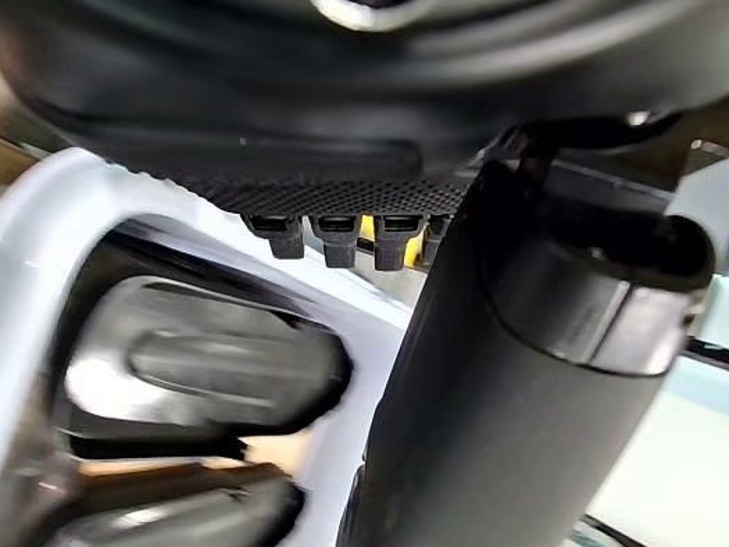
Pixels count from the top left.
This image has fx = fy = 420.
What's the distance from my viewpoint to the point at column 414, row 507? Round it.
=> 3 inches
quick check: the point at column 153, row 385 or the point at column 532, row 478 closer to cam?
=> the point at column 532, row 478
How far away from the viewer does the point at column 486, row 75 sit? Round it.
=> 2 inches
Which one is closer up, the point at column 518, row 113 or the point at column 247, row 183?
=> the point at column 518, row 113
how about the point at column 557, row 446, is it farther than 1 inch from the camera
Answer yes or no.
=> yes
